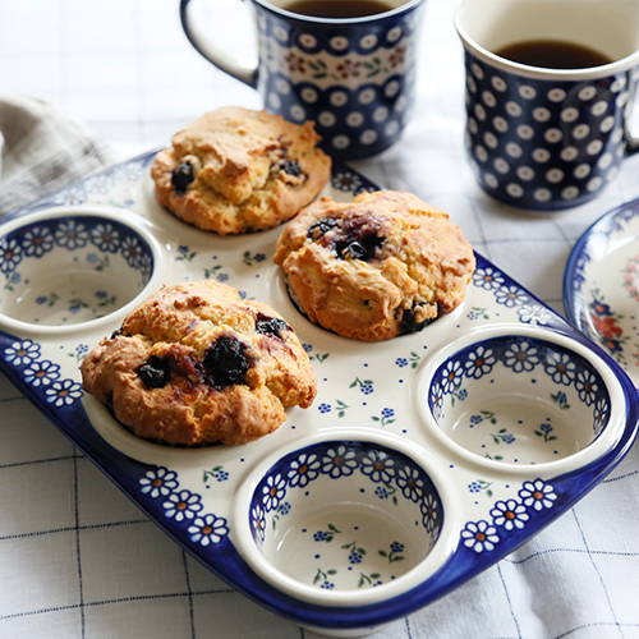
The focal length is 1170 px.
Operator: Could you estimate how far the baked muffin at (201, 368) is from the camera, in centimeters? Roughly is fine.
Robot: ~45 cm
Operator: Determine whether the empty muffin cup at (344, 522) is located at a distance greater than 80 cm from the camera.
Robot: no
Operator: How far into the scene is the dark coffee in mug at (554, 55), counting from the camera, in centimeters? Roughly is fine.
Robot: ~58 cm
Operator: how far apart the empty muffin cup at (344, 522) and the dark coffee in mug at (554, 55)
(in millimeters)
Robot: ~261 mm
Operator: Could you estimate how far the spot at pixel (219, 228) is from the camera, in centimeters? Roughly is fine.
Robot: ~53 cm
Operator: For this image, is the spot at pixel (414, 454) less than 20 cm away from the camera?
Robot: no
